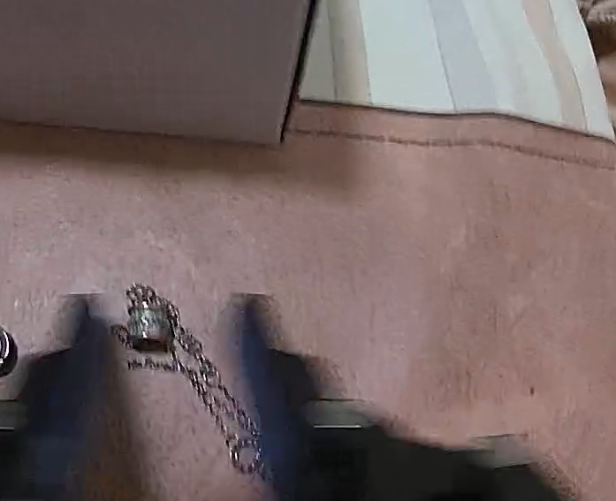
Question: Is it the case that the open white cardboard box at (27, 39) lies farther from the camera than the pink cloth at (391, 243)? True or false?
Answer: False

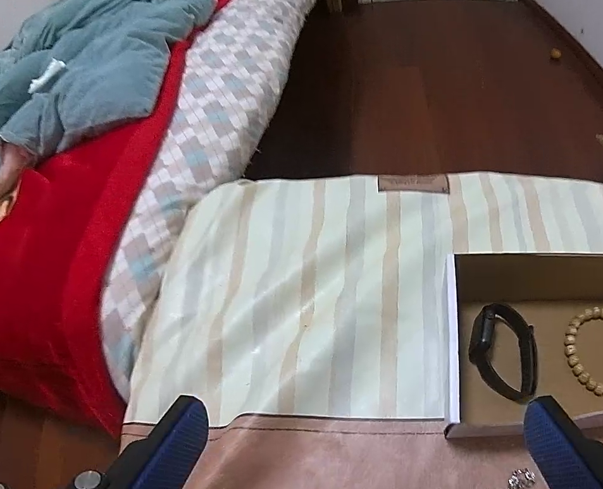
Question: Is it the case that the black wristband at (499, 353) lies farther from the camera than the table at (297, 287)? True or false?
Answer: False

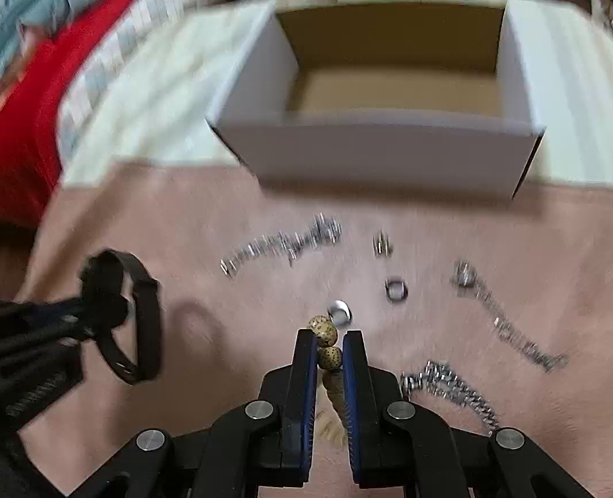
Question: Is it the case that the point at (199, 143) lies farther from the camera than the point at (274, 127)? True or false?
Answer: True

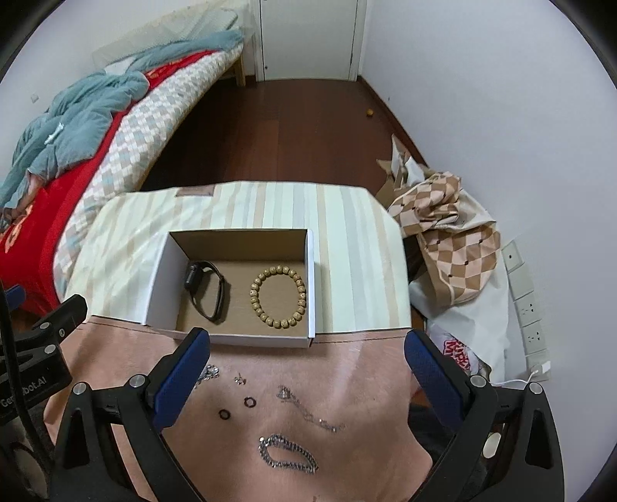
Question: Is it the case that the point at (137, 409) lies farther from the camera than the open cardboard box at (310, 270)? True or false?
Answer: False

